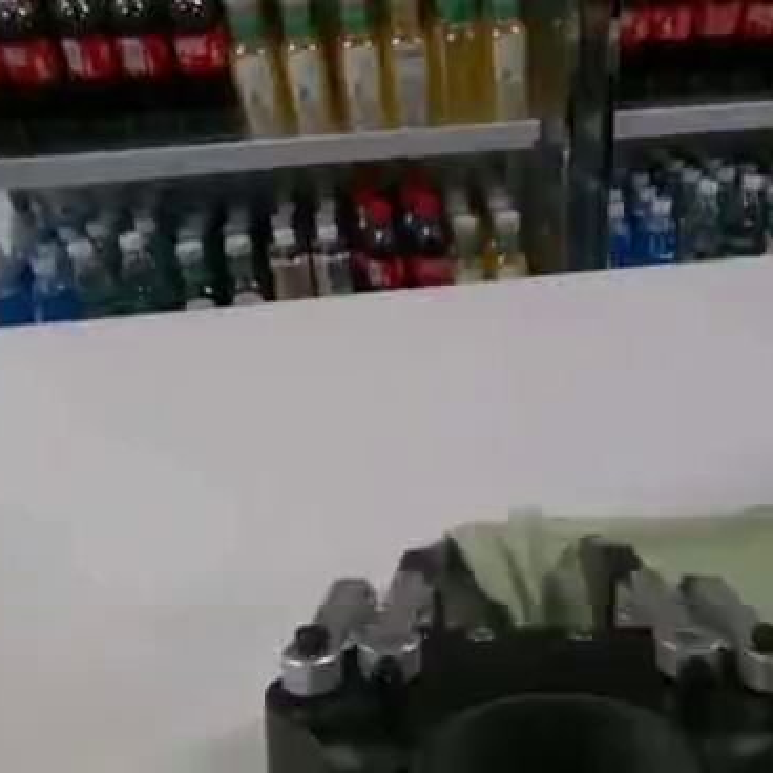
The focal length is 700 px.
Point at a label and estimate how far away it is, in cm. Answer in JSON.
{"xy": [89, 51], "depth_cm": 91.2}
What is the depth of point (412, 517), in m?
0.249
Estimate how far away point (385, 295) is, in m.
0.401
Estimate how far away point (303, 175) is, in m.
1.225
